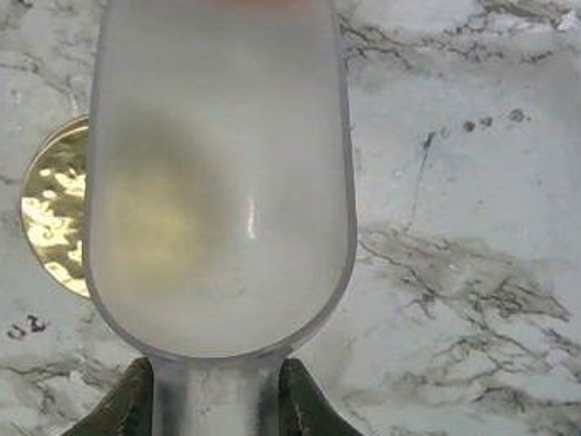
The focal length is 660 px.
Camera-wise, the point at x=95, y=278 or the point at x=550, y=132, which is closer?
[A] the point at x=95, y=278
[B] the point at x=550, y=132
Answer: A
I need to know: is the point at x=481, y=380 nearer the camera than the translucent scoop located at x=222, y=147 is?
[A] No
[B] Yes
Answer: A
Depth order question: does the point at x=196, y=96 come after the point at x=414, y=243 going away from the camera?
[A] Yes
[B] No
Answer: B
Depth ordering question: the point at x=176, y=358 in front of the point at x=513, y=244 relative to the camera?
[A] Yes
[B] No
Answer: A
